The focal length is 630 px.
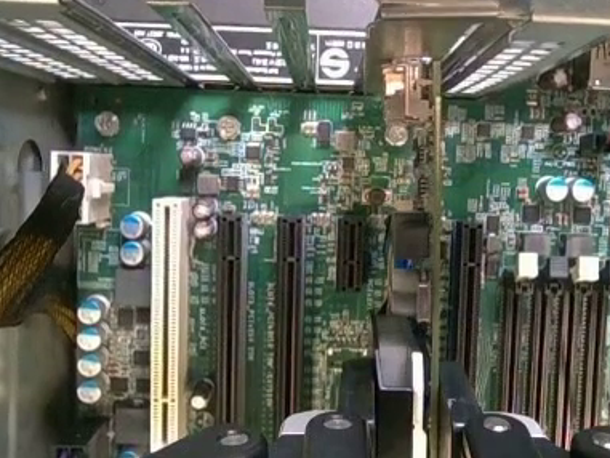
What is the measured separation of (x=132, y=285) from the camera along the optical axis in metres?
0.222

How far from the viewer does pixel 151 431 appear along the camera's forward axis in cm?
22.3

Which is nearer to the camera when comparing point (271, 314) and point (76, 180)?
point (76, 180)

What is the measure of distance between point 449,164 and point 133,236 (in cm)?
11.2

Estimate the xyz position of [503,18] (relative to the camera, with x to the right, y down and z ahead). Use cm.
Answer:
(3.6, -3.8, 11.0)

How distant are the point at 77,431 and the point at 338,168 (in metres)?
0.125

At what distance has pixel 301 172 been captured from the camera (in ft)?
0.727

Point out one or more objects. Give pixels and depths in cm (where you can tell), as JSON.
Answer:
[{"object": "gpu", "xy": [405, 279]}, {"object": "motherboard", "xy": [597, 239], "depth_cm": 21.9}]

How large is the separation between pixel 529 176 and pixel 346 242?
69 millimetres

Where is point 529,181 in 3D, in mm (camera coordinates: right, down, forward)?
(80, -17, 219)

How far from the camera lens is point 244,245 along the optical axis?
220mm

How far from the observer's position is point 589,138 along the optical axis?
0.700 feet

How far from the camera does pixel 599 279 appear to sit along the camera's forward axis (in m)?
0.205

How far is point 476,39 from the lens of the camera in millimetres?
124

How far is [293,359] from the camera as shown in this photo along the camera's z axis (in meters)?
0.223

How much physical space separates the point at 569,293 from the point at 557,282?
0.013 m

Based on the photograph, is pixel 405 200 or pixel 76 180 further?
pixel 405 200
